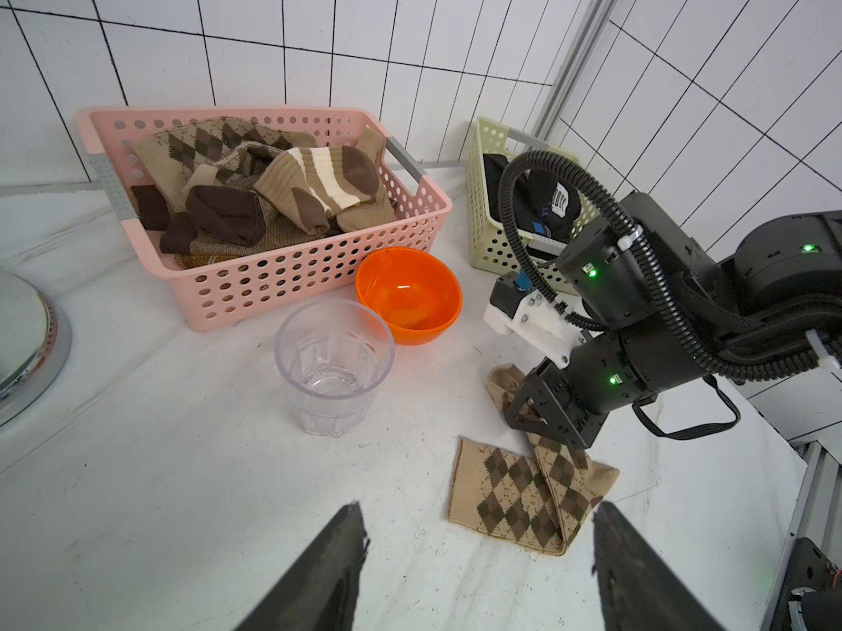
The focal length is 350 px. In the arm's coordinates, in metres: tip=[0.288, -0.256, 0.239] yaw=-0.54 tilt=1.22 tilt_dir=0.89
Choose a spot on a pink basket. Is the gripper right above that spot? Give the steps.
Pink basket: pixel (225, 292)
Going straight down, the gripper lands at: (352, 600)
Error right in the image ≈ -0.151 m
Error up in the image ≈ 0.190 m
Image right, in the arm's axes = (cos(yaw), sin(yaw)) = (cos(-0.54), sin(-0.54)) = (0.858, -0.514)
Image up, in the arm's axes = (-sin(yaw), cos(yaw)) = (0.514, 0.858)
Move = error right · image right + error up · image up = -0.151 · (0.858, -0.514) + 0.190 · (0.514, 0.858) = (-0.032, 0.241) m
Goal = tip + move = (0.288, -0.256) + (-0.032, 0.241) = (0.256, -0.015) m
Length of the move = √((-0.032)² + 0.241²) = 0.243 m
Lined up (within 0.02 m)? 0.243 ≥ 0.02, so no
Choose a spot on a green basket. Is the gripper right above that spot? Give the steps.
Green basket: pixel (492, 257)
Going straight down, the gripper lands at: (352, 600)
Error right in the image ≈ 0.113 m
Error up in the image ≈ 0.359 m
Image right, in the arm's axes = (cos(yaw), sin(yaw)) = (cos(-0.54), sin(-0.54)) = (0.858, -0.514)
Image up, in the arm's axes = (-sin(yaw), cos(yaw)) = (0.514, 0.858)
Move = error right · image right + error up · image up = 0.113 · (0.858, -0.514) + 0.359 · (0.514, 0.858) = (0.281, 0.250) m
Goal = tip + move = (0.288, -0.256) + (0.281, 0.250) = (0.569, -0.006) m
Length of the move = √(0.281² + 0.250²) = 0.376 m
Lined up (within 0.02 m)? 0.376 ≥ 0.02, so no
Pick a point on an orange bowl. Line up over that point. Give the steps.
Orange bowl: pixel (408, 287)
Going straight down, the gripper lands at: (352, 600)
Error right in the image ≈ 0.005 m
Error up in the image ≈ 0.270 m
Image right, in the arm's axes = (cos(yaw), sin(yaw)) = (cos(-0.54), sin(-0.54)) = (0.858, -0.514)
Image up, in the arm's axes = (-sin(yaw), cos(yaw)) = (0.514, 0.858)
Move = error right · image right + error up · image up = 0.005 · (0.858, -0.514) + 0.270 · (0.514, 0.858) = (0.143, 0.229) m
Goal = tip + move = (0.288, -0.256) + (0.143, 0.229) = (0.431, -0.027) m
Length of the move = √(0.143² + 0.229²) = 0.270 m
Already lined up (within 0.02 m)? 0.270 ≥ 0.02, so no
